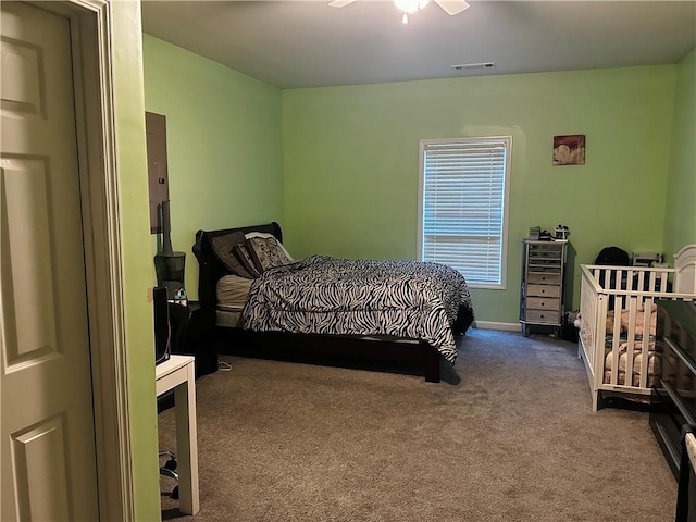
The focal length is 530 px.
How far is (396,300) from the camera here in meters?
3.92

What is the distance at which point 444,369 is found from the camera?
4184 mm

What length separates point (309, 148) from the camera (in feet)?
19.3

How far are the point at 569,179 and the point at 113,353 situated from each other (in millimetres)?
4673

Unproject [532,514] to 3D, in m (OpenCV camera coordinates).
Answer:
(0.79, 1.09, 2.29)

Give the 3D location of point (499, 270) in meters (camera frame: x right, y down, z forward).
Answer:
(1.56, 0.10, 5.46)

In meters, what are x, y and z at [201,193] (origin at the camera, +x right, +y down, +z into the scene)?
(-1.26, -0.59, 4.58)

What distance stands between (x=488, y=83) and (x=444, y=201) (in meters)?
1.23

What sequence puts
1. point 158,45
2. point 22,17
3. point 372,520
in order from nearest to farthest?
point 22,17 → point 372,520 → point 158,45

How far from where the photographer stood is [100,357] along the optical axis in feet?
5.09

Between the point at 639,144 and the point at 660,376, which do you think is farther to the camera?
the point at 639,144

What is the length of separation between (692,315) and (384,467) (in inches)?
67.6

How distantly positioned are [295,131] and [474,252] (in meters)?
2.37

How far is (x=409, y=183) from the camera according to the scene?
5.59 metres

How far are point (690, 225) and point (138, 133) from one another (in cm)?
410

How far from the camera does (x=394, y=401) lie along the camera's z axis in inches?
138

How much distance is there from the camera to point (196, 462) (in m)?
2.30

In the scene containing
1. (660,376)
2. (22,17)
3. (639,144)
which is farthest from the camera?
(639,144)

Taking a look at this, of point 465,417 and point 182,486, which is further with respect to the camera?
point 465,417

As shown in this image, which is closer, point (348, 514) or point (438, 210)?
point (348, 514)

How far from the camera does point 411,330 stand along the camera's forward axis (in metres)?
3.86

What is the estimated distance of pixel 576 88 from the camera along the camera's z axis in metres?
4.98

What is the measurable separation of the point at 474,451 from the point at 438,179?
3277 millimetres
